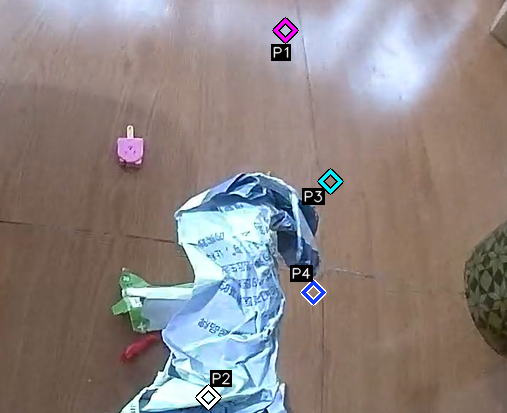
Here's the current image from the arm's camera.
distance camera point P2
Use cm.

10.1 cm

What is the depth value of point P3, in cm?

62.2 cm

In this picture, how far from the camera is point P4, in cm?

52.7 cm

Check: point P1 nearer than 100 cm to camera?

yes

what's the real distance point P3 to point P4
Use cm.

17.0 cm

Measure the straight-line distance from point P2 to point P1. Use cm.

77.8 cm

